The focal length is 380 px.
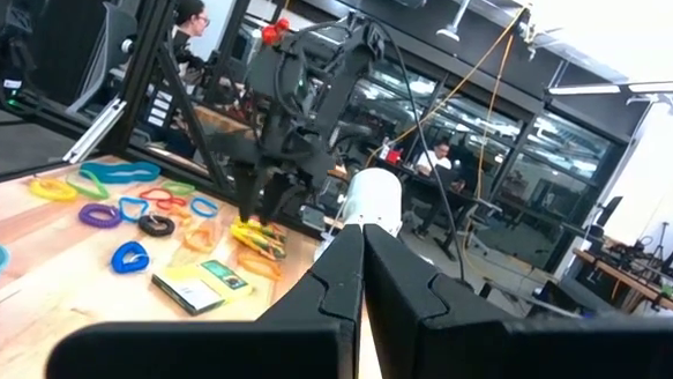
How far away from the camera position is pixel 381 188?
0.688 m

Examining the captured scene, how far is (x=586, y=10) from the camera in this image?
10.822ft

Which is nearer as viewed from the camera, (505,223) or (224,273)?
(224,273)

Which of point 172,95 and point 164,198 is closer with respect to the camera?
point 164,198

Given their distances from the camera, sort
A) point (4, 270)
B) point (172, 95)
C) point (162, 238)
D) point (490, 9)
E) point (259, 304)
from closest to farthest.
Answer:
1. point (4, 270)
2. point (259, 304)
3. point (162, 238)
4. point (172, 95)
5. point (490, 9)

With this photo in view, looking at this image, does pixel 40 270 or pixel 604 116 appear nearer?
pixel 40 270

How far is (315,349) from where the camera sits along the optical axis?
3.4 centimetres

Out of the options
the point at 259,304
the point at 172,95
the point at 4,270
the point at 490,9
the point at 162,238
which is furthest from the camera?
the point at 490,9

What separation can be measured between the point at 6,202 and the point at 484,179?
13.899 feet

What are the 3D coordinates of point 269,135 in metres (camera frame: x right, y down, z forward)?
(-0.081, -0.065, 0.454)

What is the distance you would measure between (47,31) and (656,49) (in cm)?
486.5

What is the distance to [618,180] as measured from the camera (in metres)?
3.896

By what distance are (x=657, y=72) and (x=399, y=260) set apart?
15.729 ft

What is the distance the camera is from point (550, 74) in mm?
3969

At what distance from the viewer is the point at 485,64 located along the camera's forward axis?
3.971m

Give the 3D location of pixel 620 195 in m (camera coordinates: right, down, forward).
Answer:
(2.799, 0.062, 3.700)

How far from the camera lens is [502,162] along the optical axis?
4128 mm

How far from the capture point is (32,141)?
0.630 meters

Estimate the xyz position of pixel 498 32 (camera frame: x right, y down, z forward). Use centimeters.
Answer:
(169.9, -164.5, 391.4)

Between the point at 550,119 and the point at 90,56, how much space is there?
4276 mm

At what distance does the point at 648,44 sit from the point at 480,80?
1419 mm

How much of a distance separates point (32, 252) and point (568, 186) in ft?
15.539

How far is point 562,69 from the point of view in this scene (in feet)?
13.007
